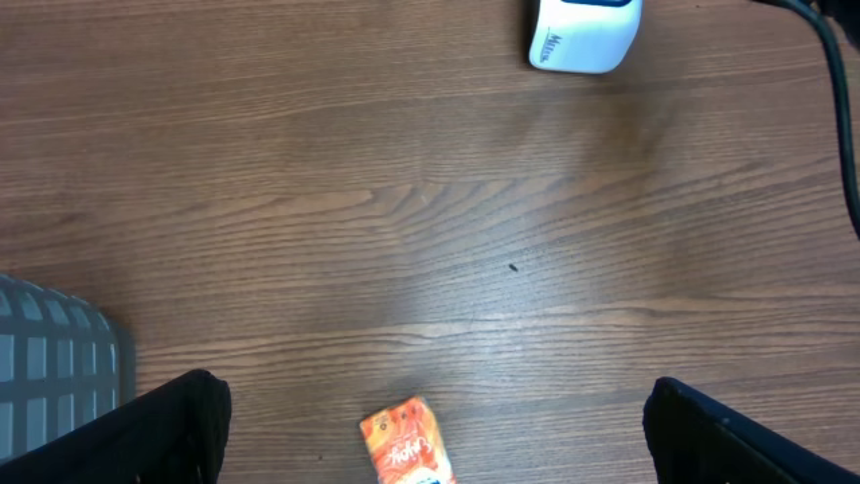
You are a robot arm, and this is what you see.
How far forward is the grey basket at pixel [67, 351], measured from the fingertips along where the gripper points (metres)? The grey basket at pixel [67, 351] lies ahead of the gripper tips, along the gripper axis, by 0.134 metres.
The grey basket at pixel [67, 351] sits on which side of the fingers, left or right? To reach the grey basket at pixel [67, 351], the hand has to go left.
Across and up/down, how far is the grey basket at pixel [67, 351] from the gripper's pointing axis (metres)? The alignment correction needed for the grey basket at pixel [67, 351] in the end effector's frame is 0.220 metres left and 0.101 metres down.
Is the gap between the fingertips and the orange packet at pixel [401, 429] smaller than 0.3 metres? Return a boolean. true
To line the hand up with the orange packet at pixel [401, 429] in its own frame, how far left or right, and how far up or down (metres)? The sideways and vertical offset from the gripper's axis to the orange packet at pixel [401, 429] is 0.023 metres left and 0.193 metres down.
